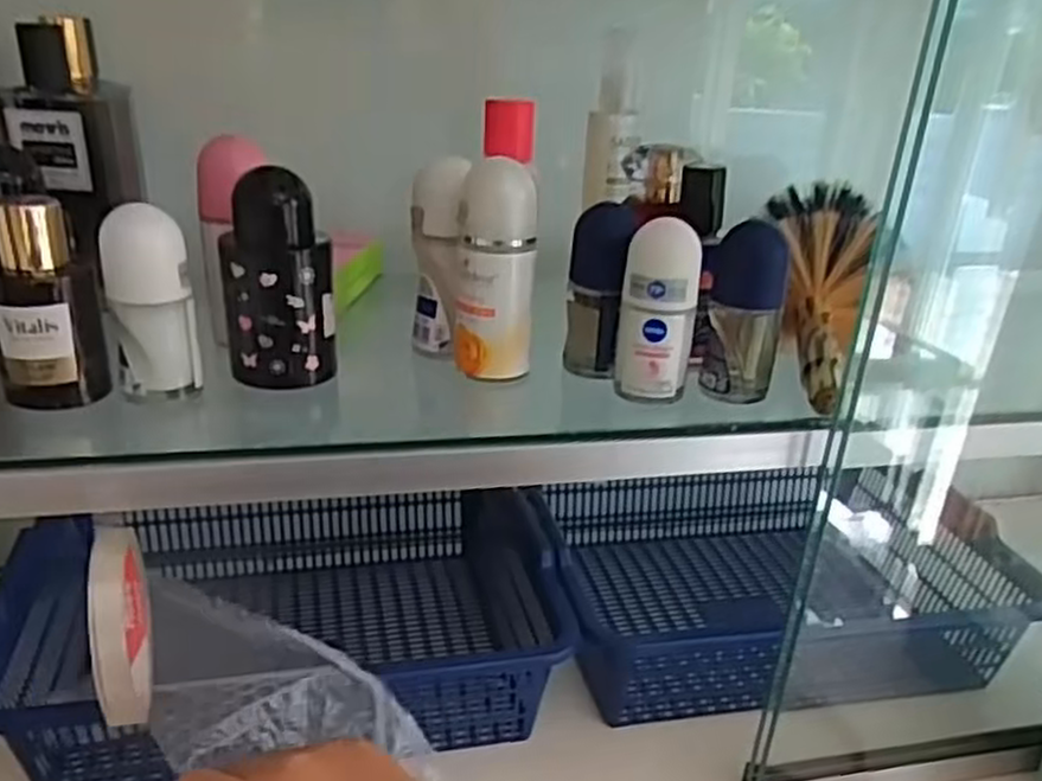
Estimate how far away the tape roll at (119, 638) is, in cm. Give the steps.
Edge pixels: (114, 525), (122, 727)
True size ~ 9.1 cm
Size in pixels = sqrt((122 - 114)**2 + (727 - 525)**2) = 202 px
Focal length ~ 890 px
Depth = focal length * true size / size in pixels = 890 * 9.1 / 202 = 40.1 cm
